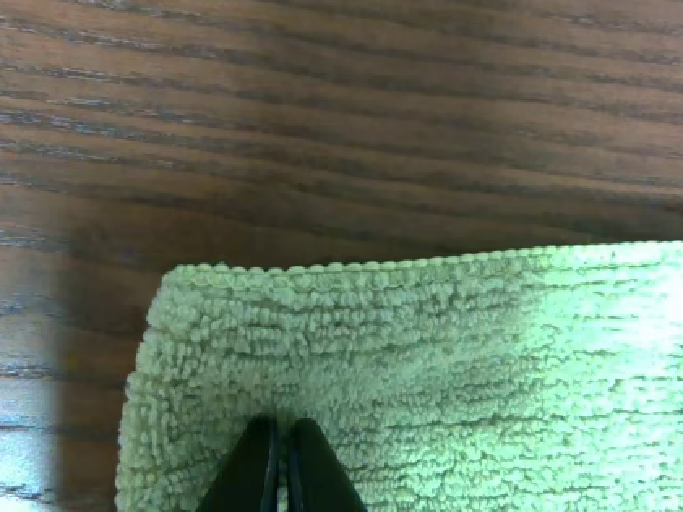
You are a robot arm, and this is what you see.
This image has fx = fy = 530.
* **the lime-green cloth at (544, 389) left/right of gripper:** right
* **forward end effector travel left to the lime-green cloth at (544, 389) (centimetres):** 0.9
